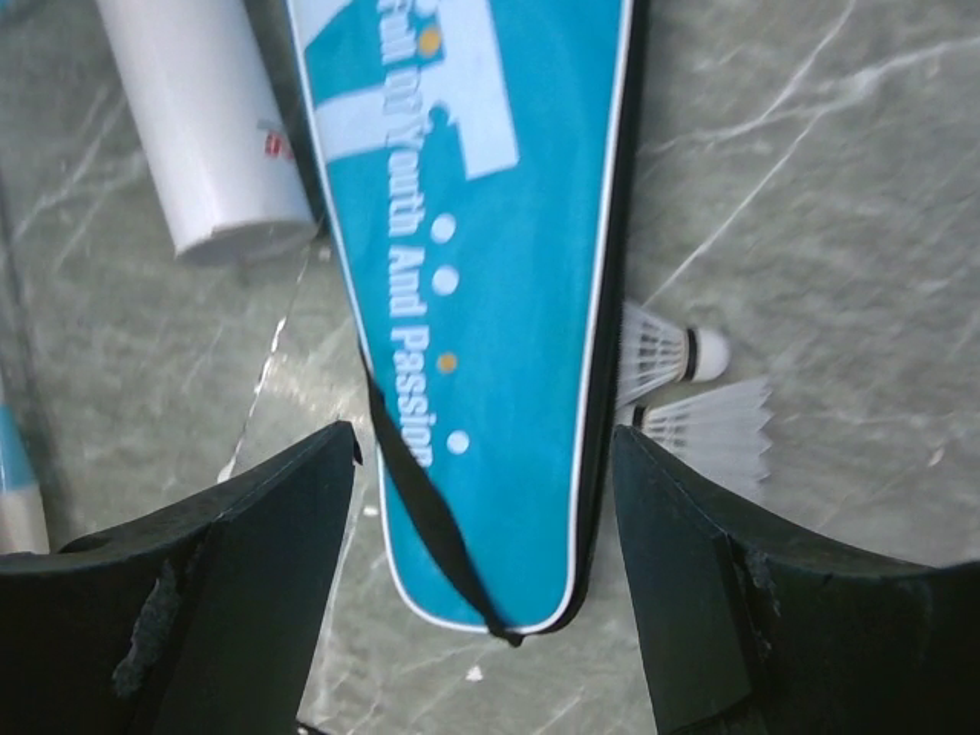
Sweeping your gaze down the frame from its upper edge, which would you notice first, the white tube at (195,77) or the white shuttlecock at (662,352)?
the white tube
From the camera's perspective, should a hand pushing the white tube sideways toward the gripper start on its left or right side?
left
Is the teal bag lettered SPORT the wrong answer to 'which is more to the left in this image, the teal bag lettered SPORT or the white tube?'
yes
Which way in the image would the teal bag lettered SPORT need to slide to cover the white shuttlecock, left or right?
right
